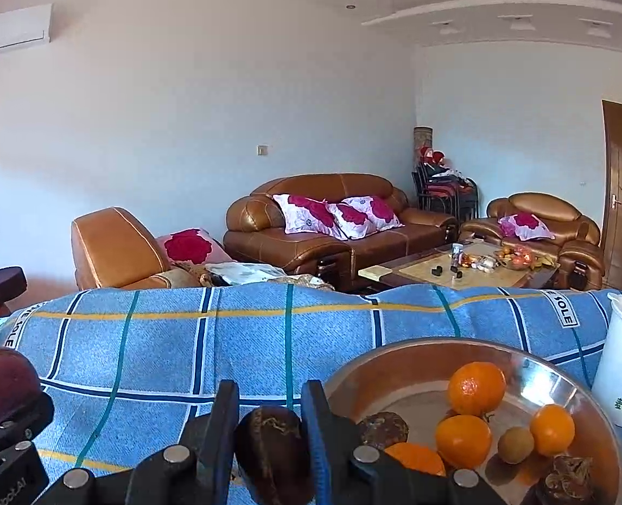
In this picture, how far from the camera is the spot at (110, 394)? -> 0.235 m.
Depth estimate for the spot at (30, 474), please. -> 0.064 m.
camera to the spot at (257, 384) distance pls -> 0.257 m.
